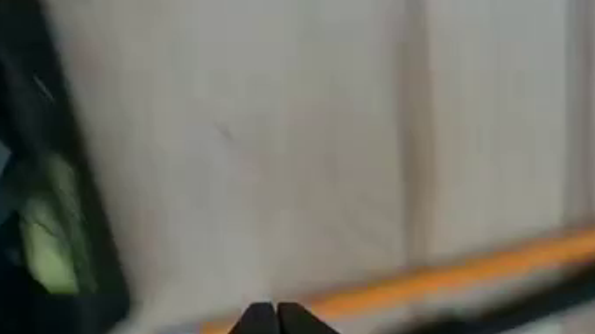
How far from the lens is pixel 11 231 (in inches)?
7.29

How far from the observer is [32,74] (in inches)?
7.24

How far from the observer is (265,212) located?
193mm

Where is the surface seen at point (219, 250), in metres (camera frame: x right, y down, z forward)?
(-0.028, 0.030, 0.197)

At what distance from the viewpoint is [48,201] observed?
18.7 centimetres

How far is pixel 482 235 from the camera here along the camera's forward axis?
0.189 m

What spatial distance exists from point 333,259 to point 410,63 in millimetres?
67

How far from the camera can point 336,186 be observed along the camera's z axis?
0.190 m

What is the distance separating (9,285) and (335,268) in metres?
0.116

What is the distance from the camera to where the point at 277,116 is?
0.620 ft

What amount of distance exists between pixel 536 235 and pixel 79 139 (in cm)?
15.5

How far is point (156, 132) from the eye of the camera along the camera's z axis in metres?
0.193

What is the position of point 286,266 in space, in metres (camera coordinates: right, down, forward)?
(-0.004, 0.035, 0.195)

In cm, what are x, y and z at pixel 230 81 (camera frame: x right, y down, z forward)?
(-2.3, -2.8, 18.9)

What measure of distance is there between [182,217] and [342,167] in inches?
2.27

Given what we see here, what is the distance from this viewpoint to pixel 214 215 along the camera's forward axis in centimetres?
19.5

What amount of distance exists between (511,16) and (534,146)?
3.9cm

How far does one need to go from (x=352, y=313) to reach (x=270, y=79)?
8.4cm
